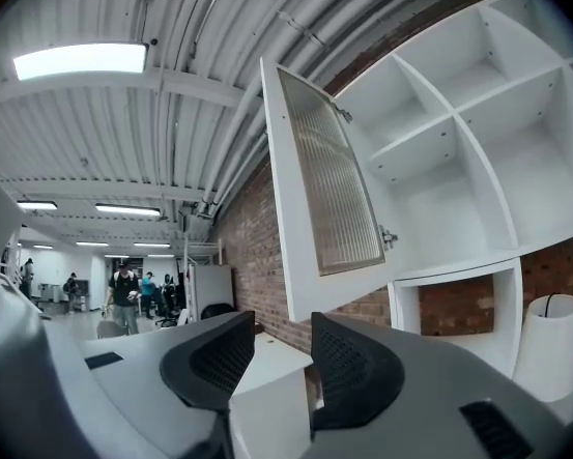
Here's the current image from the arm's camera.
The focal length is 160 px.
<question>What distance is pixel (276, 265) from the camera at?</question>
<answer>The camera is 128.0 cm from pixel (276, 265).</answer>
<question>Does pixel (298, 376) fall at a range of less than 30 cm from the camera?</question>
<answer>No</answer>
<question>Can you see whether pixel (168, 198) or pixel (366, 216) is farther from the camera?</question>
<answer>Farther: pixel (168, 198)</answer>
